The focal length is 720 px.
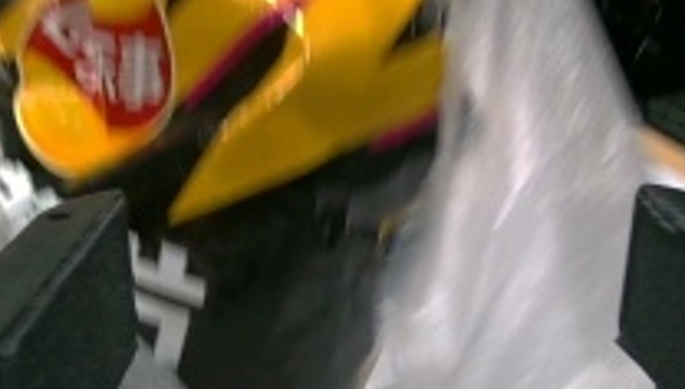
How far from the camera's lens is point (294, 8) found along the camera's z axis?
132 millimetres

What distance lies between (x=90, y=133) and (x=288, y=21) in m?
0.044

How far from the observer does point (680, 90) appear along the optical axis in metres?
1.972

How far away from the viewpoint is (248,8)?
5.22 inches

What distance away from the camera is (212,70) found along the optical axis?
0.136 m

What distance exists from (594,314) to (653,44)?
1.782 meters

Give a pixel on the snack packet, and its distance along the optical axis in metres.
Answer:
[281,64], 0.133 metres

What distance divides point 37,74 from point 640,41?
1.938m

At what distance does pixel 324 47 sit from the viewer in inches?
5.19

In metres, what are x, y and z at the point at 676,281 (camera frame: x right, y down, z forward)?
(0.041, 0.011, 0.089)

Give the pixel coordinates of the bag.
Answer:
(545, 196)

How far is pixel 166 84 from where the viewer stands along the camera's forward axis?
0.139 meters

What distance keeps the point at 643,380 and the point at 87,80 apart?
23.6 cm

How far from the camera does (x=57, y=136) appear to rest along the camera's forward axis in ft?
0.460

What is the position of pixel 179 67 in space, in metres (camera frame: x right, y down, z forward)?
(-0.032, -0.025, 0.138)

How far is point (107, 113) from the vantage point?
13.9 cm
